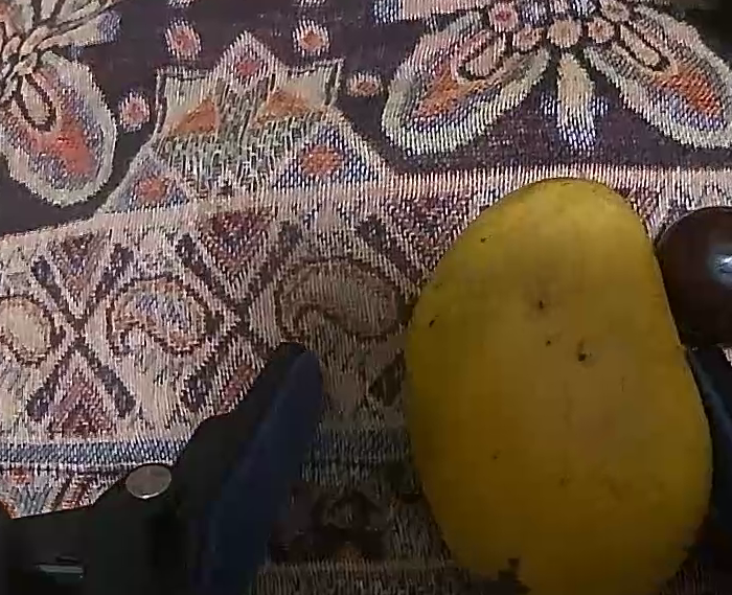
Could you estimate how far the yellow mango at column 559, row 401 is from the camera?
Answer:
8.7 centimetres
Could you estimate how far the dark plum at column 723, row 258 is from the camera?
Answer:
10.1 centimetres
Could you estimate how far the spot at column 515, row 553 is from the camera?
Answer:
8.6 centimetres
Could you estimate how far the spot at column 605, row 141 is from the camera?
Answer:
12.8 centimetres
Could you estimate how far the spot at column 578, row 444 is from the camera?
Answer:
8.5 centimetres
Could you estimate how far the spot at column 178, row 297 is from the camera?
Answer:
13.5 centimetres
